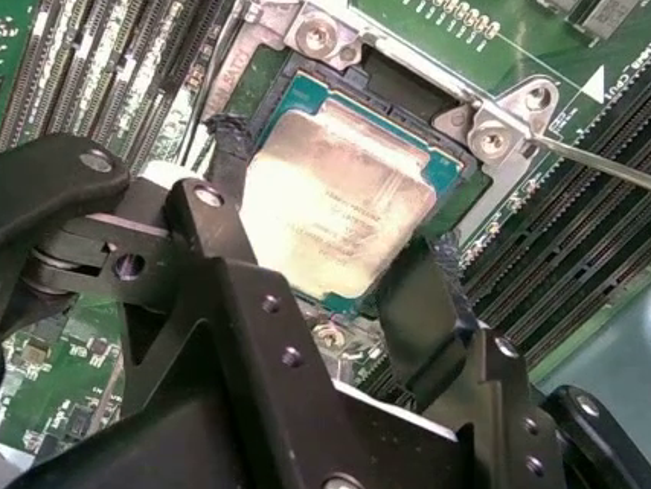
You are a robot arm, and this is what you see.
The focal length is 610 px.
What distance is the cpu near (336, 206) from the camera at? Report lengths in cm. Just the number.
15
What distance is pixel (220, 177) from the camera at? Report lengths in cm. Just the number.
13
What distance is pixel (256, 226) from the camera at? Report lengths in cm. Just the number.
15
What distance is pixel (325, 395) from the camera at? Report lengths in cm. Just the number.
7
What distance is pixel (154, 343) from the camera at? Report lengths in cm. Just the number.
10
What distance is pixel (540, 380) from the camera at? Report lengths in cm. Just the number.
19
